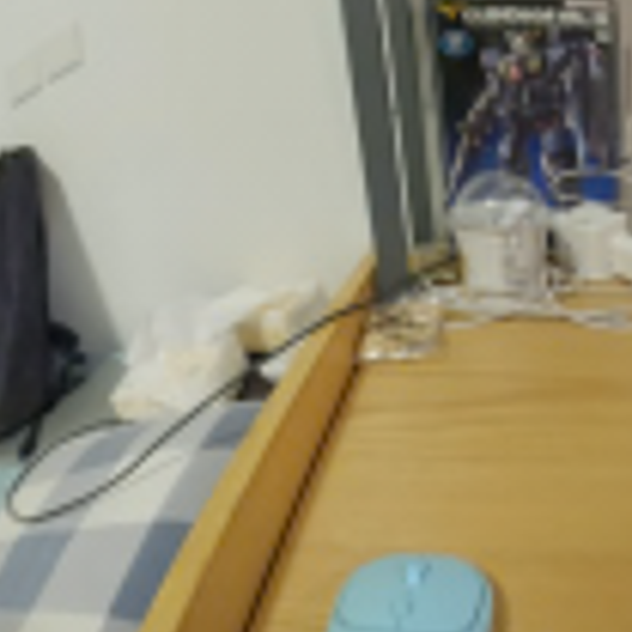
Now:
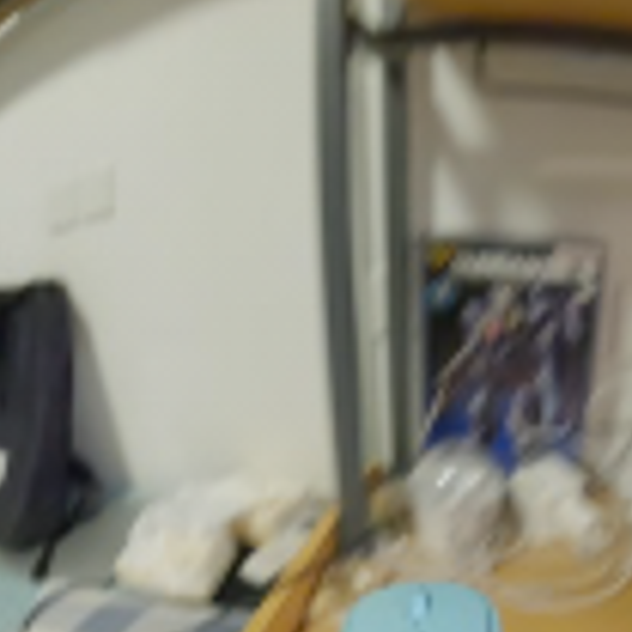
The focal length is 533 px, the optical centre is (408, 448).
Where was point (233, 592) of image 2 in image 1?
[253, 396]
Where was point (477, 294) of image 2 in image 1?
[493, 40]
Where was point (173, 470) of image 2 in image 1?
[163, 313]
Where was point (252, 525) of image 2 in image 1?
[262, 329]
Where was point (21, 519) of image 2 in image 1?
[1, 400]
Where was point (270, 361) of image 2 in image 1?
[263, 161]
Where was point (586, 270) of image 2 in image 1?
[598, 19]
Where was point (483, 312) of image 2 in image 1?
[501, 57]
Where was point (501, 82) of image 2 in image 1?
out of view
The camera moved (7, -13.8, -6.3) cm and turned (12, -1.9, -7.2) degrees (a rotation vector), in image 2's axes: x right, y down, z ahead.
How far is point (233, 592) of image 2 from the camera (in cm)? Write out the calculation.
Match in image 1: (253, 396)
Lens distortion: too large to triangulate
Depth by eye ≈ 62.0 cm
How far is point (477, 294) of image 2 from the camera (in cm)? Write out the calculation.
Match in image 1: (493, 40)
Lens distortion: too large to triangulate
Depth by eye ≈ 54.0 cm
